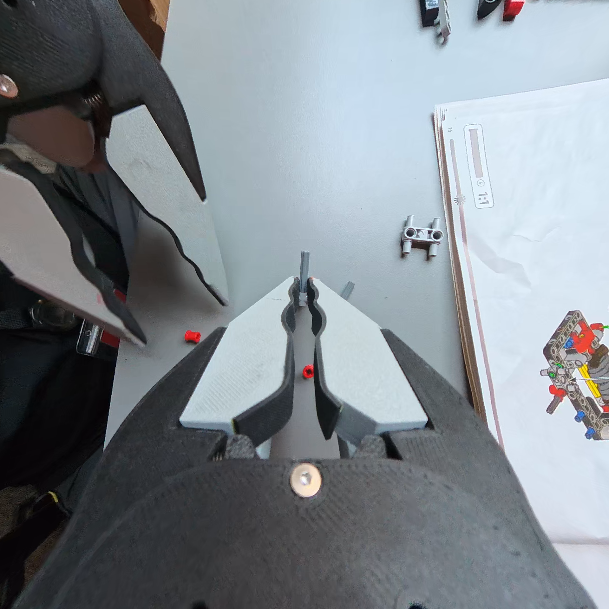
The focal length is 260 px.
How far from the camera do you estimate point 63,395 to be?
8.97 inches

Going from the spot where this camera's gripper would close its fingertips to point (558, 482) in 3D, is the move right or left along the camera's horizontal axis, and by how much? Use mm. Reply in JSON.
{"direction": "right", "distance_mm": 138}

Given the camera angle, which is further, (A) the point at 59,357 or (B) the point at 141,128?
(A) the point at 59,357

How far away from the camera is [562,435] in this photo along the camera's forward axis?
14.1 centimetres

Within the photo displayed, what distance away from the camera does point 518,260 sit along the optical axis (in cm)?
15.4

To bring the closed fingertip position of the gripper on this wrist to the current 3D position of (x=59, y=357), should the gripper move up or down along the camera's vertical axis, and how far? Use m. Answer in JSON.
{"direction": "down", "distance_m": 0.060}

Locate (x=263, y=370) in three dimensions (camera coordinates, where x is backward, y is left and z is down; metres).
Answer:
(-0.078, 0.013, 0.020)

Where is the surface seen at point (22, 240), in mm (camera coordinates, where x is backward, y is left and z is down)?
(-100, 111, -25)

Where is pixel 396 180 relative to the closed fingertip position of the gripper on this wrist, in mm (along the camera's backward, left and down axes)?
(-17, -61, -68)

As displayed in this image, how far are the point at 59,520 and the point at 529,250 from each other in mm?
674

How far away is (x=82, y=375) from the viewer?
0.778ft

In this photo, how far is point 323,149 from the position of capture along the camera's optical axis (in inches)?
6.92

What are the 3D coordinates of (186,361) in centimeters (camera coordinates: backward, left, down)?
(-8.1, 3.7, 1.8)

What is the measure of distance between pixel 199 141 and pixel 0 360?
0.22 meters

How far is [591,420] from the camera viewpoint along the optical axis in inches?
5.58

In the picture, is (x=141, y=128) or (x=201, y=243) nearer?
(x=141, y=128)

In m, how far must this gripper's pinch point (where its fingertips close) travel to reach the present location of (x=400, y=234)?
0.07

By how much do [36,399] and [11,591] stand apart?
111.7 centimetres

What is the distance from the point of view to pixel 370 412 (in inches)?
2.62

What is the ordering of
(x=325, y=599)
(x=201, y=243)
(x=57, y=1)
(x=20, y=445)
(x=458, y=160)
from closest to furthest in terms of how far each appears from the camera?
(x=325, y=599), (x=57, y=1), (x=201, y=243), (x=458, y=160), (x=20, y=445)

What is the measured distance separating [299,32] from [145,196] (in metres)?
0.17

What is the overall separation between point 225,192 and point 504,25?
0.21 m

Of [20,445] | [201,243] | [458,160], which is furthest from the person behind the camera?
[20,445]

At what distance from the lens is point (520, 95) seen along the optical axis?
0.532 ft

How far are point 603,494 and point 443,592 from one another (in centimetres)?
18.0

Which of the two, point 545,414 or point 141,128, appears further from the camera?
point 545,414

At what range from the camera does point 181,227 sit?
125mm
